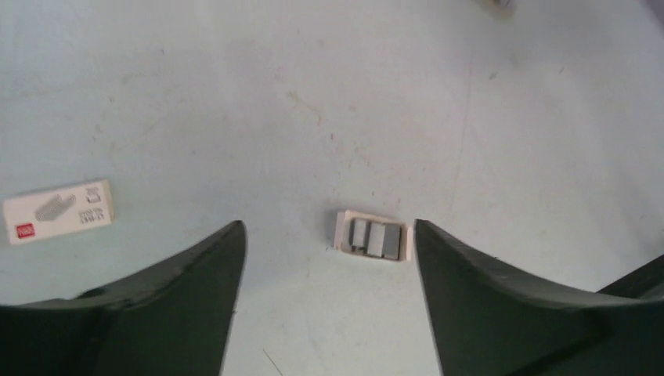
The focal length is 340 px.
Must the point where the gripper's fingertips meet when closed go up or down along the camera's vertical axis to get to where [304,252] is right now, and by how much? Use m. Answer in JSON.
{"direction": "down", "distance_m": 0.032}

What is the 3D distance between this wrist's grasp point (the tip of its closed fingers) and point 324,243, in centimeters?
12.6

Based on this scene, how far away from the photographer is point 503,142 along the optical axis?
0.356 meters

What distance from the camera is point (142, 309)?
7.4cm

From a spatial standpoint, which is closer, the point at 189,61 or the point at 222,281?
the point at 222,281

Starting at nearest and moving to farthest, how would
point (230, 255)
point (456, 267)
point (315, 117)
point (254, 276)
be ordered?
point (456, 267) < point (230, 255) < point (254, 276) < point (315, 117)

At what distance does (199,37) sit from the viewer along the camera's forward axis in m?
0.300

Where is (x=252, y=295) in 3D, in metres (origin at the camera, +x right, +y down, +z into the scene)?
(-0.060, 0.078, 0.246)

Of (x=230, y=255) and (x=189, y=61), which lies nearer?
(x=230, y=255)

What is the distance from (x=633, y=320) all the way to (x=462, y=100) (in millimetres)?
347

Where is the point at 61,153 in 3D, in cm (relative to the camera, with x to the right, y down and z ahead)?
(-19.7, -2.6, 24.1)

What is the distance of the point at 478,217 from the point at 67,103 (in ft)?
1.173

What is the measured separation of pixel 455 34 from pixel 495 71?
63 millimetres

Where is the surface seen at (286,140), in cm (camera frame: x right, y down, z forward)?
(-4.0, -4.2, 29.2)

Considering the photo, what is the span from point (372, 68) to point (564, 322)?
318 mm

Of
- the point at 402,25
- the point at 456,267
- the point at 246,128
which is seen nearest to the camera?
the point at 456,267

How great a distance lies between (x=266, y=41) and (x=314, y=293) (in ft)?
0.762

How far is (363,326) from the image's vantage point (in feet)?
0.855

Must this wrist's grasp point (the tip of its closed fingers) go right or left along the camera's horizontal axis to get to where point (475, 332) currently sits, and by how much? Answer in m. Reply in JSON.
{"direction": "right", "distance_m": 0.042}

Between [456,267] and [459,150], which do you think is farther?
[459,150]

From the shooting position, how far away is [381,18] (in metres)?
0.366

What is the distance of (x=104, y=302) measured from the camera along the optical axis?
6.5 centimetres

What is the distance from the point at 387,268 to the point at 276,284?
0.092m

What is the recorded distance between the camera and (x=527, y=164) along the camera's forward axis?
1.168ft

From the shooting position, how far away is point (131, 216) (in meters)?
0.241

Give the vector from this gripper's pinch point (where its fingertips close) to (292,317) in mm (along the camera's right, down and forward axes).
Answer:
(-29, 77, 99)

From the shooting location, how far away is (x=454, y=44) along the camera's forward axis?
0.383 m
